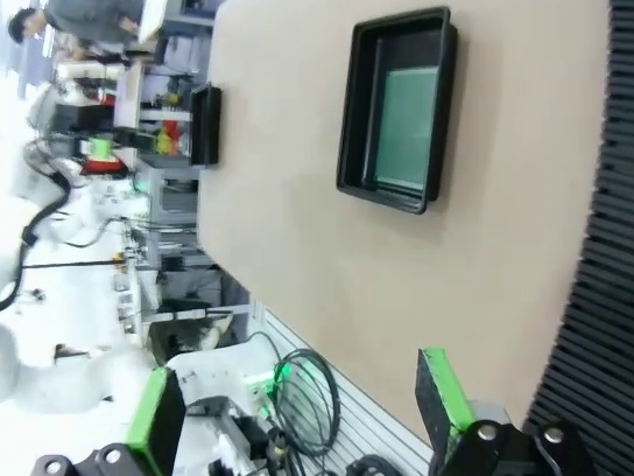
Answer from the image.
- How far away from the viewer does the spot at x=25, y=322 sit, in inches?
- 85.2 in.
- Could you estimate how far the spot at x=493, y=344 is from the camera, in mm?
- 329 mm.
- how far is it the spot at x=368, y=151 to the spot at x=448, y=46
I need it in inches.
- 6.2 in.
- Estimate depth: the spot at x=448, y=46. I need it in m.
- 0.329 m.
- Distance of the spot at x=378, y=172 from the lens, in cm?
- 45.1 cm.
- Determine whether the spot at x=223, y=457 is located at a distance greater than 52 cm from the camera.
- Yes.
